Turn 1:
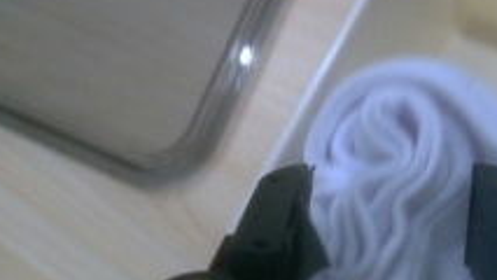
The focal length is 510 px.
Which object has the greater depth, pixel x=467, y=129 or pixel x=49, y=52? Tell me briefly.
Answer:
Looks like pixel x=49, y=52.
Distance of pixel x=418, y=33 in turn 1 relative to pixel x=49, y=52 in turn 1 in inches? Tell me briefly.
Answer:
approx 7.2 inches
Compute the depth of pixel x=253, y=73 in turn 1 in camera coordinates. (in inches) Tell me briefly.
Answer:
I'd say 8.6 inches.
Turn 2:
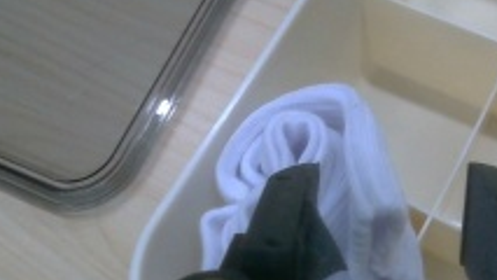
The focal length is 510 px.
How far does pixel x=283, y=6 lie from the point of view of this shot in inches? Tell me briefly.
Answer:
Roughly 9.8 inches.
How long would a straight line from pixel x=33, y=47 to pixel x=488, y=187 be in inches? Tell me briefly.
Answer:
9.7 inches
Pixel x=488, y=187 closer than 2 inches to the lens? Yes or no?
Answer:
no
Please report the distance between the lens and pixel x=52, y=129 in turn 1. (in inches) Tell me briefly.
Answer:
Its depth is about 10.1 inches.
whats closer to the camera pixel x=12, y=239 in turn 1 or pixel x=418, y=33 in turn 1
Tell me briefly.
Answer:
Pixel x=418, y=33 in turn 1 is closer.
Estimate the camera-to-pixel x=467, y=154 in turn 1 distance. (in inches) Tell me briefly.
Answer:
I'd say 3.7 inches.
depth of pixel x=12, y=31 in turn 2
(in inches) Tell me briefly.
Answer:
The depth is 11.1 inches.
